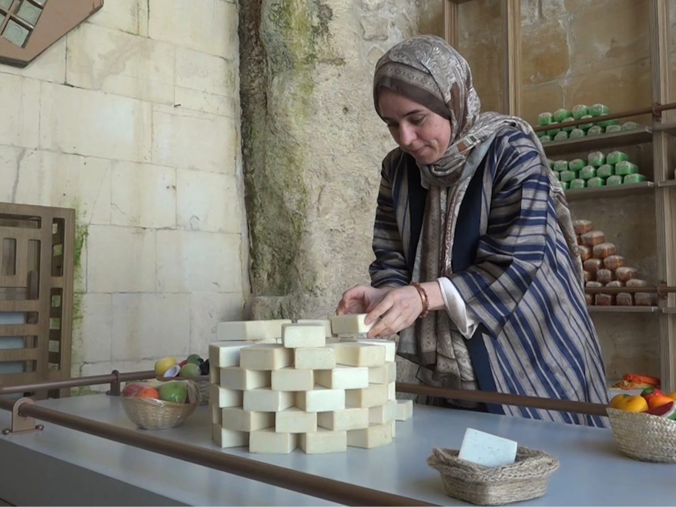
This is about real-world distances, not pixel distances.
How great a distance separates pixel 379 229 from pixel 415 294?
0.48 m

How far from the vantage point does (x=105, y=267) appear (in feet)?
9.99

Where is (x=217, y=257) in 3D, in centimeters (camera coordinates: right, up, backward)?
(-61, -2, -347)

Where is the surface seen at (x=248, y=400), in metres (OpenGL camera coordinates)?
(-0.14, -0.23, -1.05)

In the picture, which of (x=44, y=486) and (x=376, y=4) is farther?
(x=376, y=4)

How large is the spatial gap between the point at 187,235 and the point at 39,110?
87 centimetres

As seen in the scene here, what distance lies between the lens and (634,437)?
999 mm

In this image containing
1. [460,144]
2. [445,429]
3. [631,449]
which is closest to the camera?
[631,449]

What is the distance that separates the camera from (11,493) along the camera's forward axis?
1225 millimetres

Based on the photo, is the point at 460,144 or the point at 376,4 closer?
the point at 460,144

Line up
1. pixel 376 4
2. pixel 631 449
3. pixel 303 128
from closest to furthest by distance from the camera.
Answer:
pixel 631 449 < pixel 303 128 < pixel 376 4

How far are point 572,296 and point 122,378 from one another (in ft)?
3.90

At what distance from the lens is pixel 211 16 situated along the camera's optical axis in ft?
11.6

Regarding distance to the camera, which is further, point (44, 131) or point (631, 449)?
point (44, 131)

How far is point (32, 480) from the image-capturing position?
3.82 ft

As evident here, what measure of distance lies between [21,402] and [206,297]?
2086mm

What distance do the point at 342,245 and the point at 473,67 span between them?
1856mm

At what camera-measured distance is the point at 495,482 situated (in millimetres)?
767

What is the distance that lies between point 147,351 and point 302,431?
89.8 inches

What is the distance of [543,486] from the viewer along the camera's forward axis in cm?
80

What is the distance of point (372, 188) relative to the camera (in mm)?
3636

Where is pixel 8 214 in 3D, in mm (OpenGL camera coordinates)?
(-1290, 153, -2685)

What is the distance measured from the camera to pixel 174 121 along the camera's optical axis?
10.9ft
